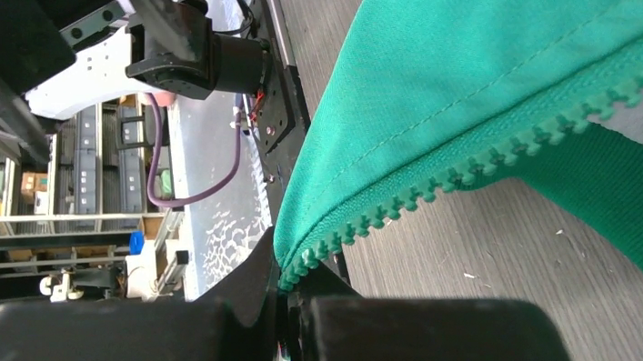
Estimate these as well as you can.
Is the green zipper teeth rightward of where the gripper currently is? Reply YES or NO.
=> YES
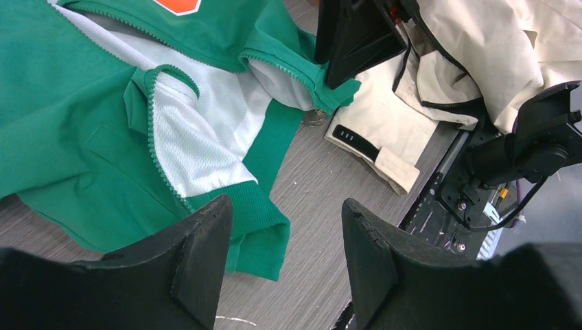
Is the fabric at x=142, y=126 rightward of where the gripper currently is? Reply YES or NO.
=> NO
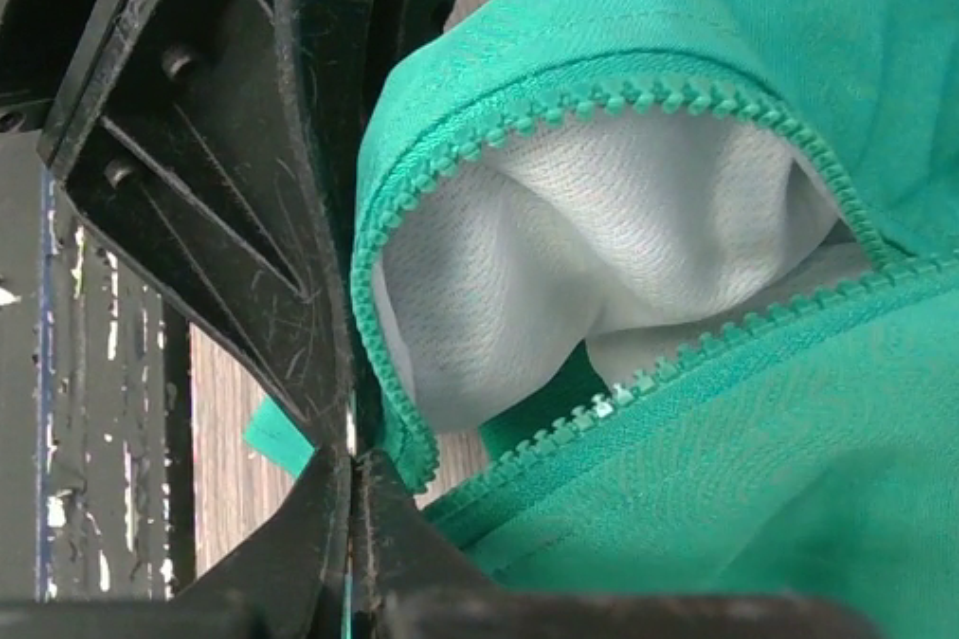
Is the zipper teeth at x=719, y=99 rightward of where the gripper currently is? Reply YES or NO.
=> YES
